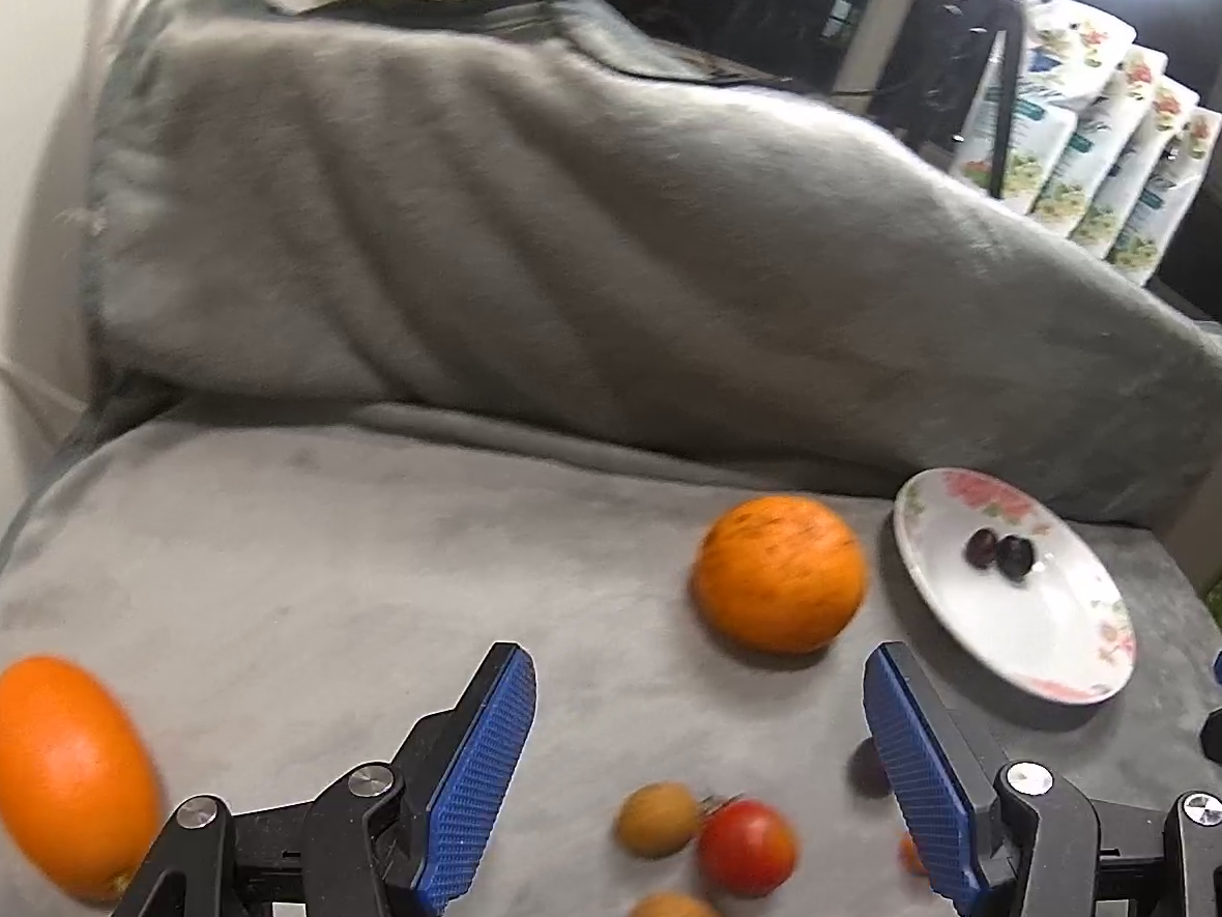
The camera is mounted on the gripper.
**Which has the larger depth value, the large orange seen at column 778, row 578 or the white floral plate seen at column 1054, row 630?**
white floral plate

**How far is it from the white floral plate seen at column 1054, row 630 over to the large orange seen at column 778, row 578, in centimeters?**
21.8

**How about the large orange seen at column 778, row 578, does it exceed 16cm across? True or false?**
False

